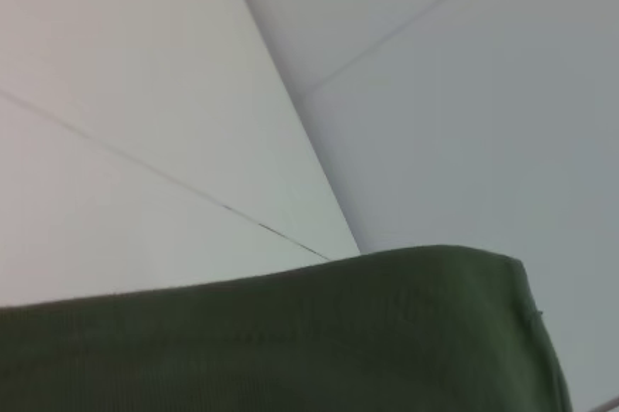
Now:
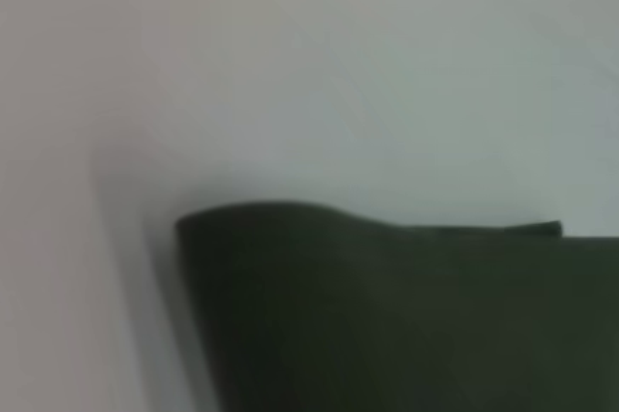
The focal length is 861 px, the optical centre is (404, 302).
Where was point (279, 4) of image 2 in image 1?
out of view
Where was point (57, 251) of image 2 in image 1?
out of view
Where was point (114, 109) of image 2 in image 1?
out of view
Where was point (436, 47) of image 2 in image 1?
out of view
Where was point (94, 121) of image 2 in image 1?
out of view
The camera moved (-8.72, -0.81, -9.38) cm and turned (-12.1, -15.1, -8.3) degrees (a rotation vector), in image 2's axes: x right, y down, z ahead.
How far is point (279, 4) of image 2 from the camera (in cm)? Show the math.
In image 1: out of view, so can't triangulate
Depth by eye ≈ 30.6 cm
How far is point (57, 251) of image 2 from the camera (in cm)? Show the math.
In image 1: out of view, so can't triangulate
Depth by eye ≈ 20.1 cm
